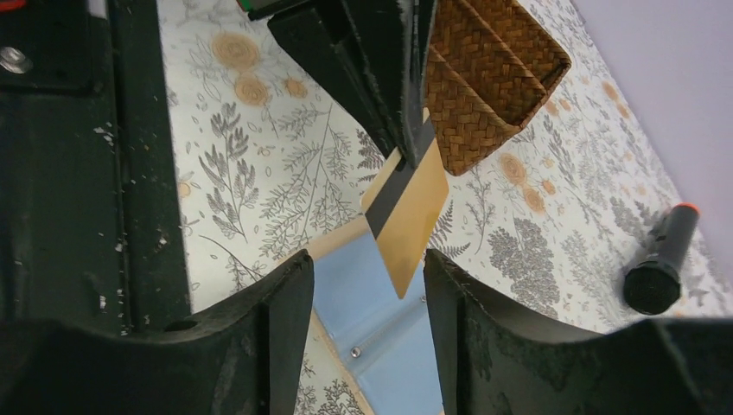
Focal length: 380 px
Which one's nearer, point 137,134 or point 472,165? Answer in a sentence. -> That's point 137,134.
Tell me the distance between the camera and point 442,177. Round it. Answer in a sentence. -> Point 442,177 sits about 0.21 metres away.
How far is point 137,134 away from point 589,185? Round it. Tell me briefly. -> Looks like 0.49 metres.
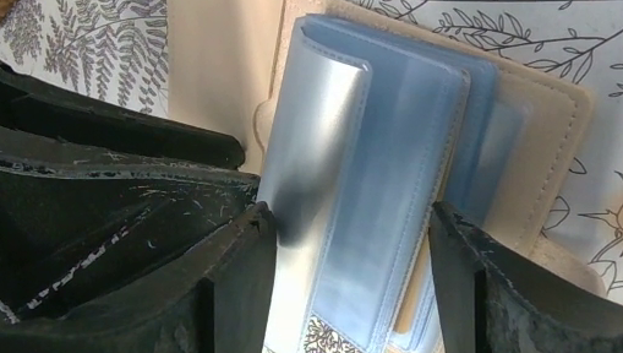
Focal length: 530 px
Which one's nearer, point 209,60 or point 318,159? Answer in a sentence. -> That's point 318,159.
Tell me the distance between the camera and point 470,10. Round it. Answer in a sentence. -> Point 470,10 sits about 0.14 metres away.
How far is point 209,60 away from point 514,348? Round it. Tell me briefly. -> Looks like 0.17 metres.
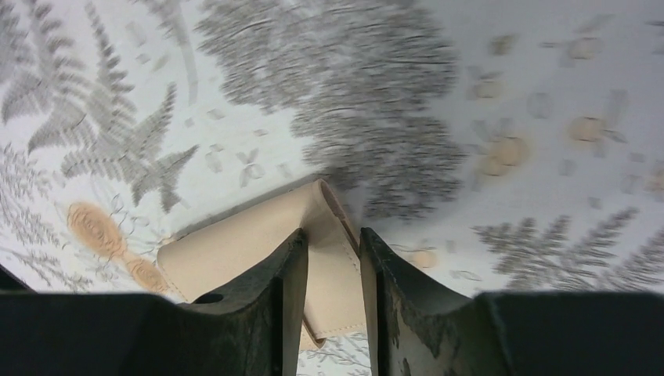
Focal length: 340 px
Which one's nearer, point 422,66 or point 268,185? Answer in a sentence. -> That's point 422,66.
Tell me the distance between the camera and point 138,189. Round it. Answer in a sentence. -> Point 138,189 sits about 0.18 metres away.
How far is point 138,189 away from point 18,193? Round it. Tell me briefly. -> Looks like 0.09 metres.
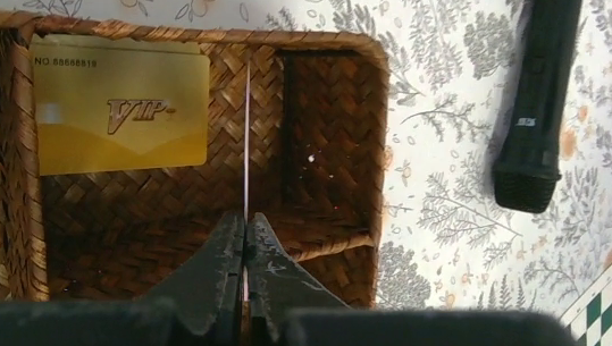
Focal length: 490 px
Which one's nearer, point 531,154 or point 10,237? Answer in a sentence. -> That's point 10,237.
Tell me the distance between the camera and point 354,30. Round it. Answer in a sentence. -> Point 354,30 sits about 0.31 metres away.
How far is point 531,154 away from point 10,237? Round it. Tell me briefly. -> Looks like 0.37 metres.
